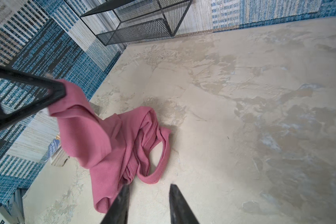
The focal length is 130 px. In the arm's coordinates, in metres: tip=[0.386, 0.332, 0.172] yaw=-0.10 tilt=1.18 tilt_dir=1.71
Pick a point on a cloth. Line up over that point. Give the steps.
Cloth: pixel (117, 143)
Going straight down, the gripper lands at: (199, 209)
Error right in the image: about -0.110 m
Error up in the image: about 0.097 m
Image right, in the arm's axes = (cos(yaw), sin(yaw)) = (cos(-0.10), sin(-0.10)) = (0.995, -0.100)
Image up, in the arm's axes = (-sin(yaw), cos(yaw)) = (0.100, 0.995)
Move = error right * image right + error up * image up = -0.110 * (0.995, -0.100) + 0.097 * (0.100, 0.995) = (-0.100, 0.108) m
Target = tip + move = (0.386, 0.332) + (-0.100, 0.108) = (0.286, 0.440) m
Distance to move = sqrt((-0.100)^2 + 0.108^2) = 0.147 m
Lined up before the move (within 0.02 m)? 0.147 >= 0.02, so no
